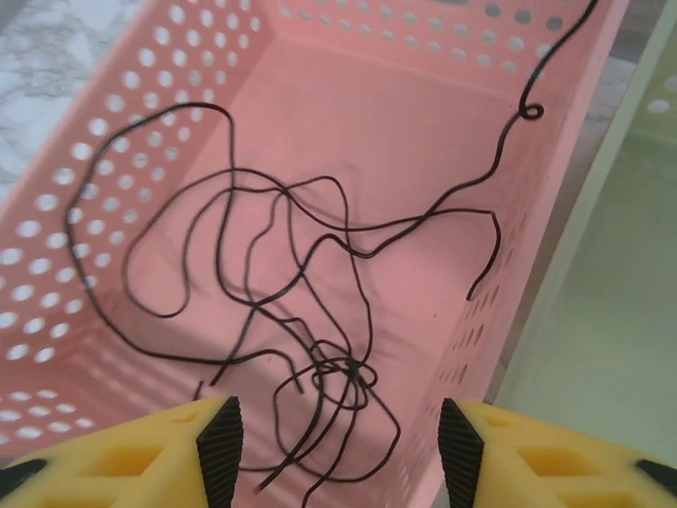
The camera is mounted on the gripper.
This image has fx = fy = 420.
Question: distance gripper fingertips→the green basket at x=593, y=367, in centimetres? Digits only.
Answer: 15.6

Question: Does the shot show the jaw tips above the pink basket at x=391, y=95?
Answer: no

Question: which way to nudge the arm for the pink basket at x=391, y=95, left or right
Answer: right

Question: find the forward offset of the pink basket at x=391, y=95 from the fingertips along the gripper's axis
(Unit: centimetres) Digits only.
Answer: 20.8

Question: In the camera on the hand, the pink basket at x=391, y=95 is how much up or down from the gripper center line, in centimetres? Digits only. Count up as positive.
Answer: +5.0

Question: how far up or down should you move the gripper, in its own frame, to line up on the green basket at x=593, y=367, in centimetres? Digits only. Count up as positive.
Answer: -5.8

